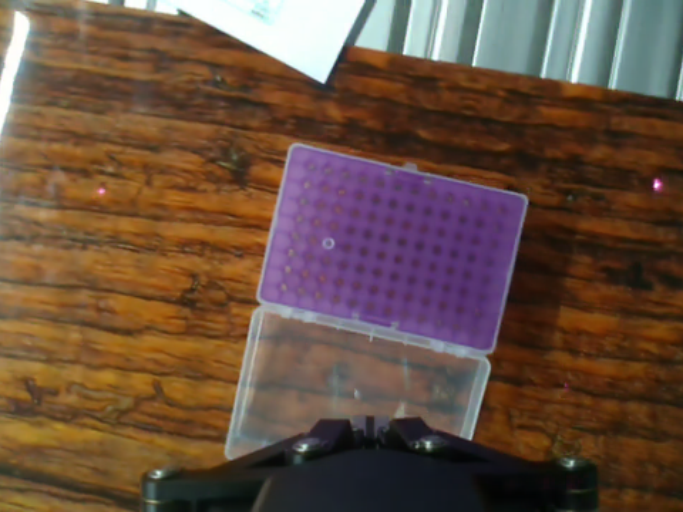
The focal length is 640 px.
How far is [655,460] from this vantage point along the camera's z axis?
0.35 meters

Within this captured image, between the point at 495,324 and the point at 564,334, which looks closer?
the point at 495,324

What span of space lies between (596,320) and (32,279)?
32.0 centimetres

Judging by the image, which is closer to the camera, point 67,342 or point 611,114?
point 611,114

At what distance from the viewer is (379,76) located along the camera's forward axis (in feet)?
1.19

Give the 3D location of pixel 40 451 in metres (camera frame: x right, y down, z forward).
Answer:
(-0.170, 0.111, 0.379)

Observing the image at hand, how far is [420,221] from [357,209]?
32 millimetres

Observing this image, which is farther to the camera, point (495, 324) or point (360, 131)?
point (360, 131)

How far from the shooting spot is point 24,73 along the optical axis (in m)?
0.38

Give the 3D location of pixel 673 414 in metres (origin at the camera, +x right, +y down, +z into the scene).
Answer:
(0.187, 0.089, 0.354)

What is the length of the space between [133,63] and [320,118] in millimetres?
110

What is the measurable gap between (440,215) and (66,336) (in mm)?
223

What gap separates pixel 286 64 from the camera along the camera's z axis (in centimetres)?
36.4

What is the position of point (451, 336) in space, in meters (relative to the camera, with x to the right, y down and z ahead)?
(0.055, 0.040, 0.318)

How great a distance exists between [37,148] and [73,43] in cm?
6.2

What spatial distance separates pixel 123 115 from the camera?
372mm

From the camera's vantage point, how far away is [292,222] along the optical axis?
322mm

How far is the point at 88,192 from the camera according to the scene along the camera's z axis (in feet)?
1.23

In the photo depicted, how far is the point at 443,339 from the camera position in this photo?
0.32 meters

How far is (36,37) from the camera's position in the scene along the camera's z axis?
0.37 meters

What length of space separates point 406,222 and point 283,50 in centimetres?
12.6
